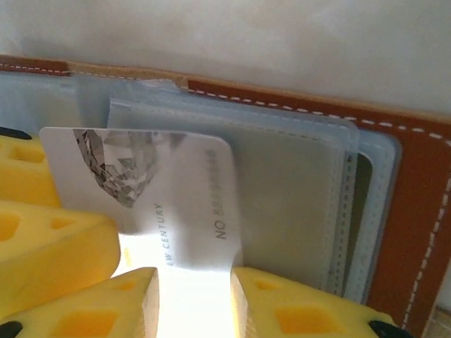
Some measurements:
From this vantage point, how far off is the holder at (411,163) in cm? About 6.0cm from the camera.
From this vantage point, how far off is the pale card at (149,182) in cm? About 8.7cm from the camera.
Do we move right or left to line up with the pale card at (149,182)? For the pale card at (149,182), it's left.
left or right for the holder at (411,163) It's right for the holder at (411,163).
